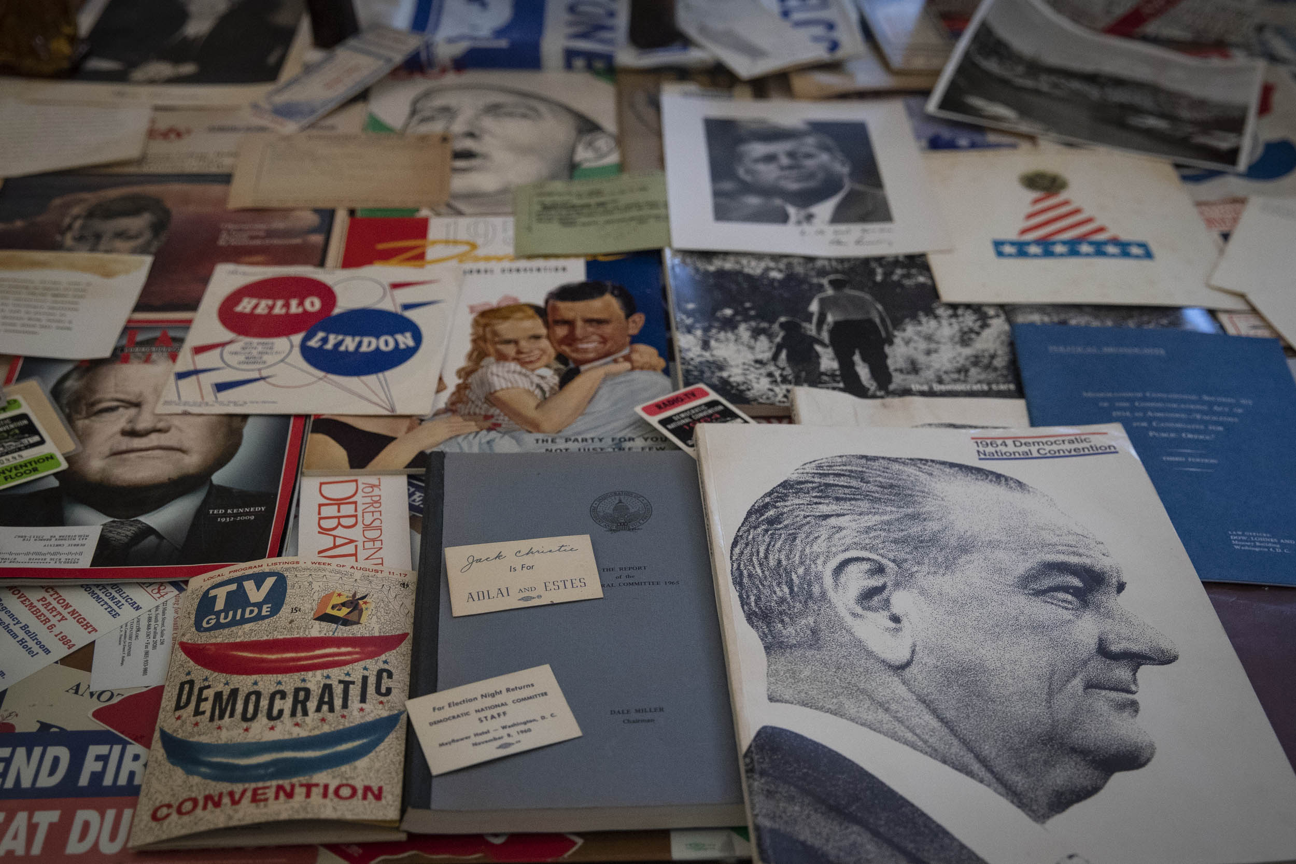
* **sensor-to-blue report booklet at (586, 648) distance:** 497 mm.
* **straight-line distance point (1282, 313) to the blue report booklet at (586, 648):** 521 mm.
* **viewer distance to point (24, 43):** 802 mm.
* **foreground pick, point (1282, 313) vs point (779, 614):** Point (779, 614).
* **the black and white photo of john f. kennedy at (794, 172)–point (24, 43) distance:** 614 mm.
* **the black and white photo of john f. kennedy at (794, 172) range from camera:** 763 mm.
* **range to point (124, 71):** 827 mm.
